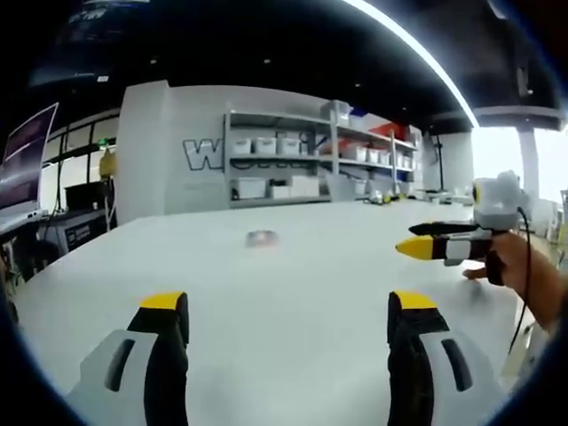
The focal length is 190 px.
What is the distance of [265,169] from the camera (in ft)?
9.601

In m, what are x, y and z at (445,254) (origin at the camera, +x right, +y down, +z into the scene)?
(0.180, 0.048, 0.156)

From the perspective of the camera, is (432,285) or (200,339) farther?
(432,285)

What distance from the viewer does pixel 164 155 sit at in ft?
6.944

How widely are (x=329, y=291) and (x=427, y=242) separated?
13.9 cm

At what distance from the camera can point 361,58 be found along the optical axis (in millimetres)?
2023

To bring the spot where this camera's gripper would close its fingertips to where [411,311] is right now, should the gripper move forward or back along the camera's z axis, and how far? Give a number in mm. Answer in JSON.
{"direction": "back", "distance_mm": 57}

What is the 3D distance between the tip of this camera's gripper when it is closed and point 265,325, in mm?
82

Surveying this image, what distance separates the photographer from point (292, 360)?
120 mm

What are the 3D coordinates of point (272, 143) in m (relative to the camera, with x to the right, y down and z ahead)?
(-0.195, -0.916, 2.393)

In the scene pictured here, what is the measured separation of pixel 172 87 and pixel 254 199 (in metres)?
2.283

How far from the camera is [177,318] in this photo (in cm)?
6.9

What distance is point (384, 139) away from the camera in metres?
3.459

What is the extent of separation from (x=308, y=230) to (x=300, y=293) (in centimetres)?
34.8

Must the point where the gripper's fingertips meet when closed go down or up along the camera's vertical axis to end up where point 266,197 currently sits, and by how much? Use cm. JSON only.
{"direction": "up", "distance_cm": 25.5}

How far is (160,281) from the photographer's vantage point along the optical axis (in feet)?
0.778

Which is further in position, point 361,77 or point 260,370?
point 361,77

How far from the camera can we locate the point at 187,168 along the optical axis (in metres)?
2.383

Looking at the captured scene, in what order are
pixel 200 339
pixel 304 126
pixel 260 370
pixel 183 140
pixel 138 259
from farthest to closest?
pixel 304 126, pixel 183 140, pixel 138 259, pixel 200 339, pixel 260 370

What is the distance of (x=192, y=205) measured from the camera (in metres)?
1.260

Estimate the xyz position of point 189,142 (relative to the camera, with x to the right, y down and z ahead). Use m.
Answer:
(-1.420, -1.011, 2.338)

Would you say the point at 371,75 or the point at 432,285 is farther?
the point at 371,75

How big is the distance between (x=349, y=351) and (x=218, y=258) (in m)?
0.301

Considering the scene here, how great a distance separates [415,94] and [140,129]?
5.043 meters

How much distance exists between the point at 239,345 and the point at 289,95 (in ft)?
11.780

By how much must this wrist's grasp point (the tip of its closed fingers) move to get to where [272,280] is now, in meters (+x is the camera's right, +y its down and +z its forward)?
(-0.019, 0.052, 0.143)

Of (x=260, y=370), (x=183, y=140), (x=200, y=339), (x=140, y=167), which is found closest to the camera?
(x=260, y=370)
